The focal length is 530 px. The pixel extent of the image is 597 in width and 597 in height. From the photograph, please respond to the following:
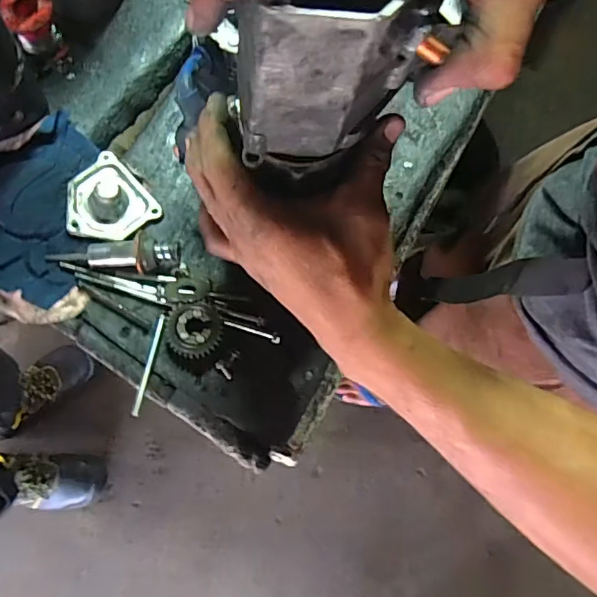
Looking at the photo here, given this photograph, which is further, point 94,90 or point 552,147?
point 552,147

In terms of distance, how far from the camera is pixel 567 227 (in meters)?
0.464

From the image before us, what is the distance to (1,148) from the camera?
435 mm

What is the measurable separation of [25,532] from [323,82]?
1243mm

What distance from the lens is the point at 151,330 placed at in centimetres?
44.6

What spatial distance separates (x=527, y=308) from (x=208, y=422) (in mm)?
288

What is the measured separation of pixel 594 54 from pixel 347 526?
148.7 centimetres

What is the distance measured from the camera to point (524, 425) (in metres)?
0.311

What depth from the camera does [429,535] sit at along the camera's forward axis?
123.2cm

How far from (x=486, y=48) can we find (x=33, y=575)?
4.331 ft

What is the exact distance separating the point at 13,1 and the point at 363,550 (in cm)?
118.8

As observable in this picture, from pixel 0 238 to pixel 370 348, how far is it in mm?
334

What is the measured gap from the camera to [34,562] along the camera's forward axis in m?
1.143

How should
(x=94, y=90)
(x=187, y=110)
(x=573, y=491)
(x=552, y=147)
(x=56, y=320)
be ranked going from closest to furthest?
(x=573, y=491) < (x=187, y=110) < (x=56, y=320) < (x=94, y=90) < (x=552, y=147)

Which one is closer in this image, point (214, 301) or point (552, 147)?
point (214, 301)

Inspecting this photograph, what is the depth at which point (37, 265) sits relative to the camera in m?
0.436

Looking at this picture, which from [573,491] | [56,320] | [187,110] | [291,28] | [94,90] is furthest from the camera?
[94,90]

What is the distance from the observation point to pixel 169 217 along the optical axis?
473 millimetres

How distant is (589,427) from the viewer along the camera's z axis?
32.2 centimetres

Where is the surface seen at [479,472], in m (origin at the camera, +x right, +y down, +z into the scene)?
(0.094, 0.090, 0.313)

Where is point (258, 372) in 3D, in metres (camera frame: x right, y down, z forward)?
(-0.036, 0.058, 0.450)

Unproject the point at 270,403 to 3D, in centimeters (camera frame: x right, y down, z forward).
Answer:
(-2.6, 8.2, 44.7)

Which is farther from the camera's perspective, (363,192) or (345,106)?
(363,192)
